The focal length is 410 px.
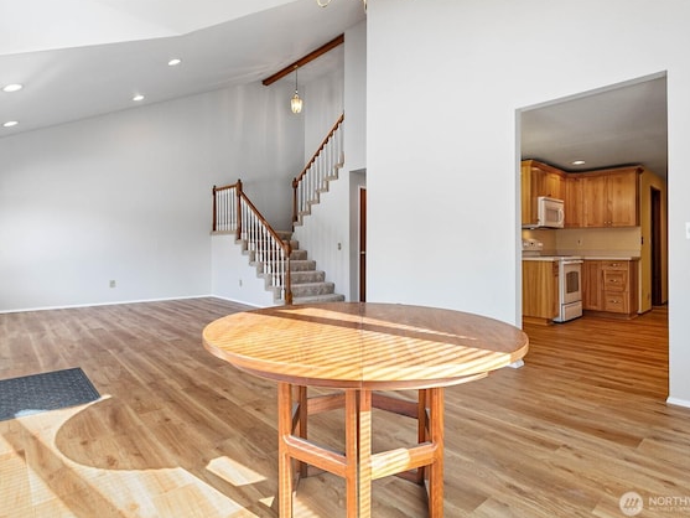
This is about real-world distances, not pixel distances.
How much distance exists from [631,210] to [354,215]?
4.03 m

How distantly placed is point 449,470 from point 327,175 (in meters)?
5.55

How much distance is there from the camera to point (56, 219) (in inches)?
241

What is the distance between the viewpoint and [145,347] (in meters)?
3.91

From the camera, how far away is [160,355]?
3.66 metres

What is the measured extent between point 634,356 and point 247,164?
6.93m

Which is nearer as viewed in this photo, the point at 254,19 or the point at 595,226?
the point at 254,19

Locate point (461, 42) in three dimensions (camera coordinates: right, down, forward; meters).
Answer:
(1.01, -1.89, 3.59)

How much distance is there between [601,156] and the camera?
5751 mm

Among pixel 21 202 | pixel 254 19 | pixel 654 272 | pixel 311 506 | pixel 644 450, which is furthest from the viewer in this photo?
pixel 654 272

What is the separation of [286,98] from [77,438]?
7.85 metres

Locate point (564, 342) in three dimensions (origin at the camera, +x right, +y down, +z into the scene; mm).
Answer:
(2260, 862, 4282)

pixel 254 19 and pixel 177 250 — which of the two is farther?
pixel 177 250

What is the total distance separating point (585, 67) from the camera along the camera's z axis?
291 cm

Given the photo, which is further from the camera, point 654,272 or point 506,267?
point 654,272

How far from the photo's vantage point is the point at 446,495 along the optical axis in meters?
1.60

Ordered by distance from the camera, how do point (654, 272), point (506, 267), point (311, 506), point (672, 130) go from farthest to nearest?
point (654, 272)
point (506, 267)
point (672, 130)
point (311, 506)

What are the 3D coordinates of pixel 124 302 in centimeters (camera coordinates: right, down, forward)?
(-368, 73, 675)

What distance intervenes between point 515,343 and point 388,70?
3.73 meters

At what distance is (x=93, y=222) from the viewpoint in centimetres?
646

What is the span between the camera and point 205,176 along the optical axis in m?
7.64

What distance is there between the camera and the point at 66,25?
3166 mm

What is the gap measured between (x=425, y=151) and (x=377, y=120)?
0.80 meters
